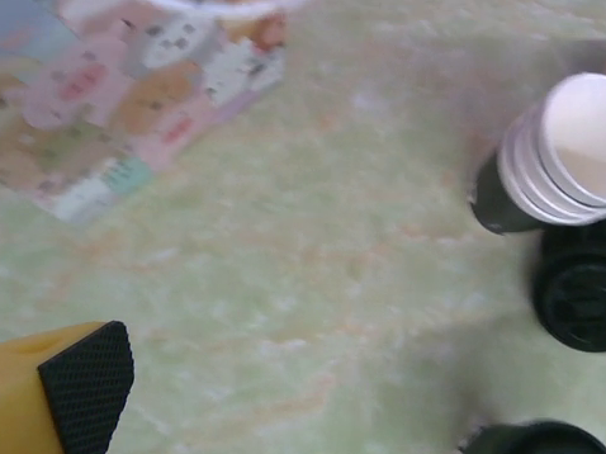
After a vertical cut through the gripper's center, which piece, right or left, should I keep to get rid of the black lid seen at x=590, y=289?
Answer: Left
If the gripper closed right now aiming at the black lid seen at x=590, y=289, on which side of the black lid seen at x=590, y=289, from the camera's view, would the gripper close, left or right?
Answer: Left
